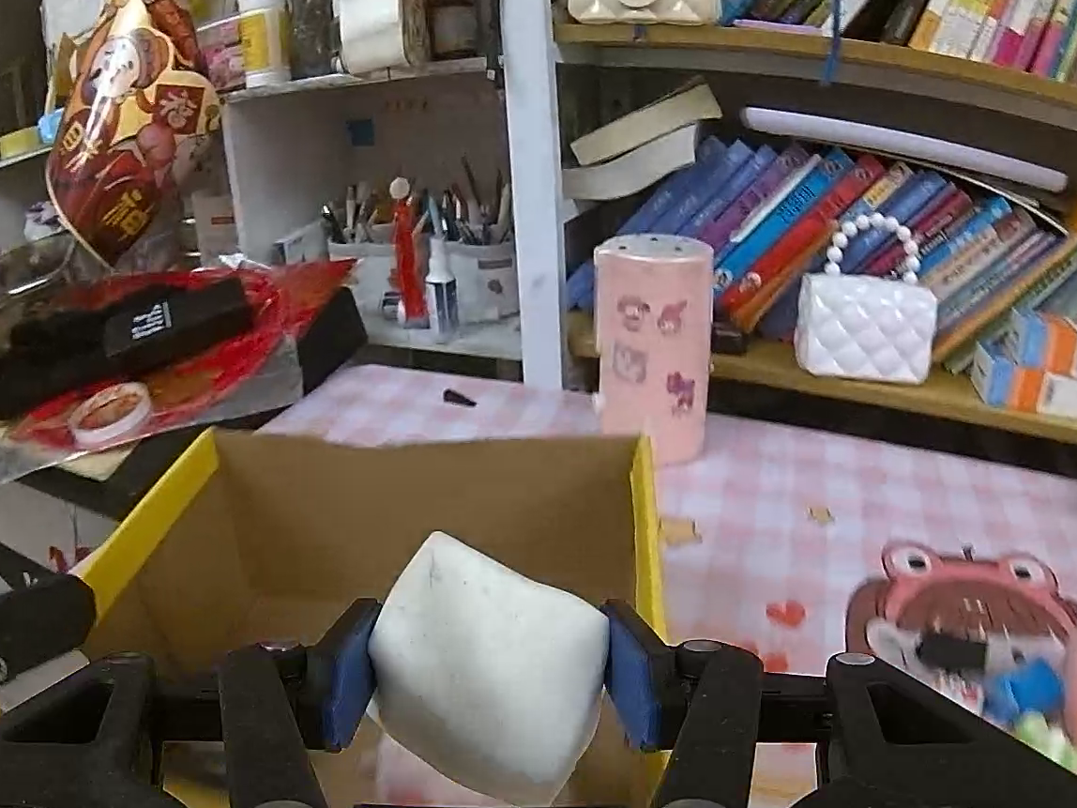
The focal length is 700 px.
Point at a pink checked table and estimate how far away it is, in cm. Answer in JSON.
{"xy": [794, 481], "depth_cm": 48.8}
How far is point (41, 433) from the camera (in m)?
0.591
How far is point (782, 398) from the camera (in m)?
0.595
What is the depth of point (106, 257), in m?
0.731
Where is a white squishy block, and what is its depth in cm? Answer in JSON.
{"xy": [484, 669], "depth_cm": 11.8}
